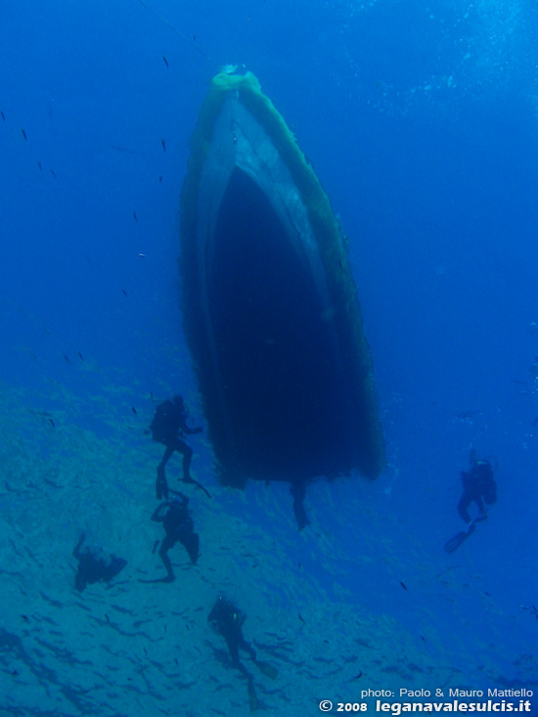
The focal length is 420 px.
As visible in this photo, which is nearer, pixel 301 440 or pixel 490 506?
pixel 301 440

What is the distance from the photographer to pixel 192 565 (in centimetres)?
1087

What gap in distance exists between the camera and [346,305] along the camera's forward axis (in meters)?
6.05

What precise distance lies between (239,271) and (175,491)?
525cm

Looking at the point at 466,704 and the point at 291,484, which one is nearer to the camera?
the point at 291,484

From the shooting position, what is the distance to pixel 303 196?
5605 mm

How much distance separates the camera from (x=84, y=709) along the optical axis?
12234 mm

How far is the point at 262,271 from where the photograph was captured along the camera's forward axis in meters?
5.85

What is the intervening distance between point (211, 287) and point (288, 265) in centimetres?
116

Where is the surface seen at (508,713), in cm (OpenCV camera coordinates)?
(899, 1335, 1595)

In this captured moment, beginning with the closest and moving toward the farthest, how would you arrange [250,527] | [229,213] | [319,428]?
[229,213] < [319,428] < [250,527]

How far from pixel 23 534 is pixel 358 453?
30.1ft

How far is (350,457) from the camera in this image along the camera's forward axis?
717 centimetres

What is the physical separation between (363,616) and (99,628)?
7413 mm

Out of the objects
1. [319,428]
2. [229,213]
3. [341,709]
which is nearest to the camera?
[229,213]

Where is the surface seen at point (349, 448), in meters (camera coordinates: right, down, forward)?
(1.35, 1.50, 7.07)

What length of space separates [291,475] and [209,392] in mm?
2099

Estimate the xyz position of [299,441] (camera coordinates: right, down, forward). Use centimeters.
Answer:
(51, 137, 698)

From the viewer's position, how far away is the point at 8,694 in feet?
40.4

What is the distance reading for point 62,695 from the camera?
477 inches

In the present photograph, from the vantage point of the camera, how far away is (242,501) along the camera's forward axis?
1020cm

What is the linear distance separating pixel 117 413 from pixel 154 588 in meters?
4.89

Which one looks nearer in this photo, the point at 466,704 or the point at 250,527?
the point at 250,527
